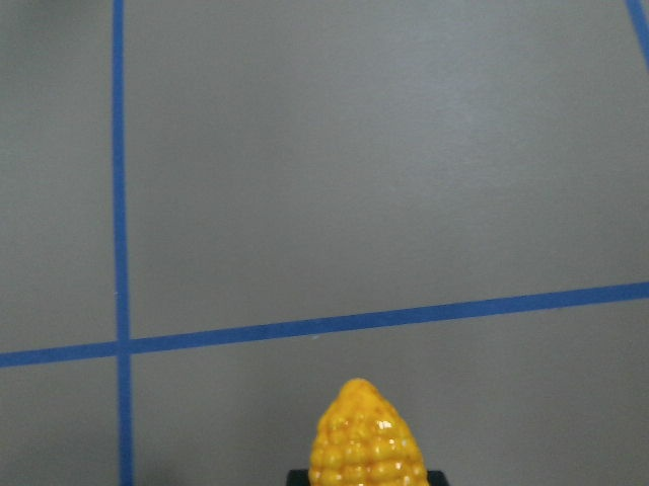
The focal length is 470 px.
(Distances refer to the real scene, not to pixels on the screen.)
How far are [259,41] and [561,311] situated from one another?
0.296m

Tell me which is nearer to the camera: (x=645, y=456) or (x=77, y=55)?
(x=645, y=456)

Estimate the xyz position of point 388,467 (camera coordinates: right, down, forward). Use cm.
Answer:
(1.9, 6.8, 14.1)

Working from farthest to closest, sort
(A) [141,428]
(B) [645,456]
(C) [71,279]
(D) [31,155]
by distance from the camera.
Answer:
(D) [31,155], (C) [71,279], (A) [141,428], (B) [645,456]

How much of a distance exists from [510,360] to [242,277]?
18.3cm

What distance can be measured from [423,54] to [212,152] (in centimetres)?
17.4

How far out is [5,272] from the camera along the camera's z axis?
34.8 centimetres

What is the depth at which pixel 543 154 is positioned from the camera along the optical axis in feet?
1.051

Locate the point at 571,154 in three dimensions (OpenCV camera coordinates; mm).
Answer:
(168, -59, 318)

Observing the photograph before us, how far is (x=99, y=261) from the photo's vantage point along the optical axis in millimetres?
341

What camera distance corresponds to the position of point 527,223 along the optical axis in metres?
0.310

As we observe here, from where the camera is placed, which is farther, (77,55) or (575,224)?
(77,55)

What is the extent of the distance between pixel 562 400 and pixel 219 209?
257 mm

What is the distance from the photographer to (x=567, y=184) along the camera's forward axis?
0.313 m

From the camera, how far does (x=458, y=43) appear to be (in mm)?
348

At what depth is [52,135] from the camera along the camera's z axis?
371 mm

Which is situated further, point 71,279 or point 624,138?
point 71,279

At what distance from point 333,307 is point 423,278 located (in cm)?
6.3

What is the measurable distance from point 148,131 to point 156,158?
2.5cm

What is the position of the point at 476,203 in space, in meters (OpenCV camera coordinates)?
(0.103, -0.026, 0.317)

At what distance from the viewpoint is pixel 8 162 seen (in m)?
0.370

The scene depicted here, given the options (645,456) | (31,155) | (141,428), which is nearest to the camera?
(645,456)

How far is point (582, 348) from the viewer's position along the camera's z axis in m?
0.288
